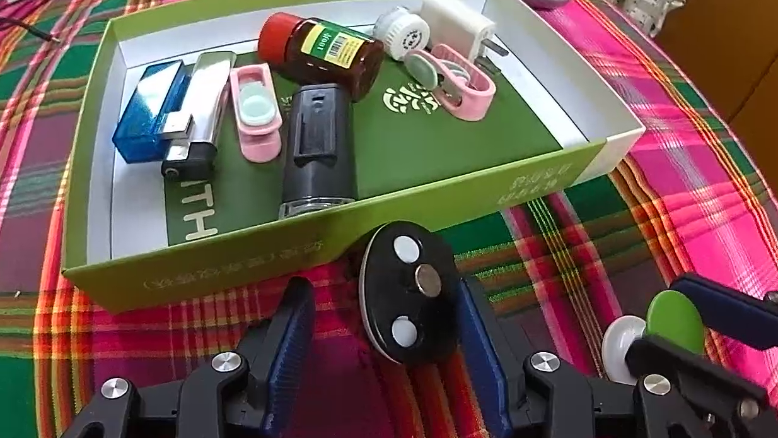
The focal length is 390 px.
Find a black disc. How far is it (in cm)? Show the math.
Pixel: (408, 278)
Endpoints: (409, 222), (409, 365)
Apparent size = 365 - 222 = 143 px
Physical size ≈ 4.4 cm
Depth = focal length × physical size / apparent size = 390 × 4.4 / 143 = 12.0 cm
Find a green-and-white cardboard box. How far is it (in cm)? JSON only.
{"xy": [135, 235], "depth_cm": 12.6}
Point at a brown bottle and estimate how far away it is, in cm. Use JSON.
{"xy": [311, 50], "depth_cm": 16.3}
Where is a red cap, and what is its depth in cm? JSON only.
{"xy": [279, 27], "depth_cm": 16.8}
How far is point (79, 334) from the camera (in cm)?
10.1
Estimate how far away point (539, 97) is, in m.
0.210
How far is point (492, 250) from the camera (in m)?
0.147
